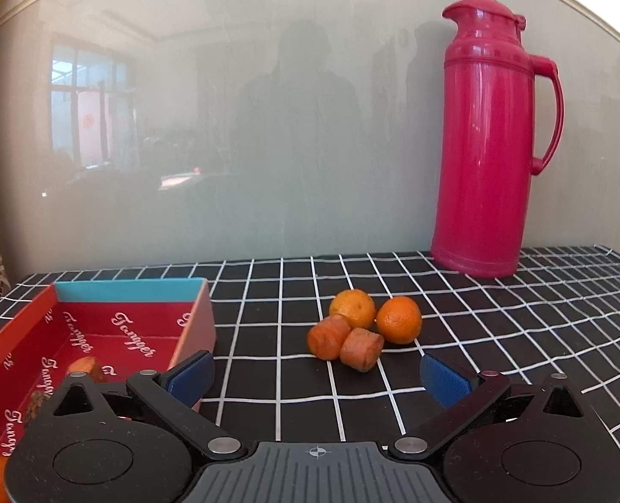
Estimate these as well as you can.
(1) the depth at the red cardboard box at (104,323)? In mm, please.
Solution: Depth: 245mm.
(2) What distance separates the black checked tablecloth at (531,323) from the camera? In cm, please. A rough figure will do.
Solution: About 26cm from the camera.
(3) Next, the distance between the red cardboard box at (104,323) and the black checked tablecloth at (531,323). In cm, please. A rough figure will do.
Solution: I'd say 42cm.
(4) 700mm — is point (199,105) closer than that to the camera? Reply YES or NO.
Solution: YES
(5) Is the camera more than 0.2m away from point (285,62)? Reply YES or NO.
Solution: YES
